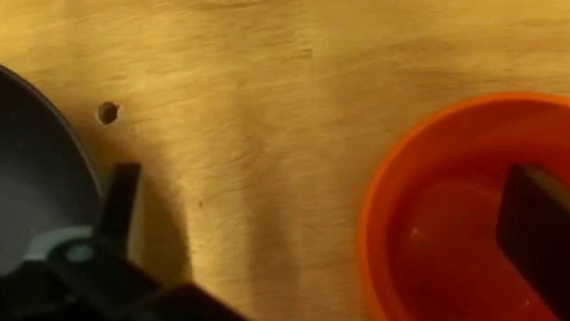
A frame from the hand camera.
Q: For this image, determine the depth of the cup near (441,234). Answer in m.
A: Somewhere near 0.261 m.
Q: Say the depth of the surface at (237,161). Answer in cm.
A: I'd say 27.8 cm.
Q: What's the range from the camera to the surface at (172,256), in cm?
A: Depth: 27.5 cm.
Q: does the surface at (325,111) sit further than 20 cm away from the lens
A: yes
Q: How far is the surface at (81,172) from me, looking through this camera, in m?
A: It's about 0.252 m away.
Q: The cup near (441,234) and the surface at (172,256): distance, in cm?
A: Straight line: 10.6 cm.
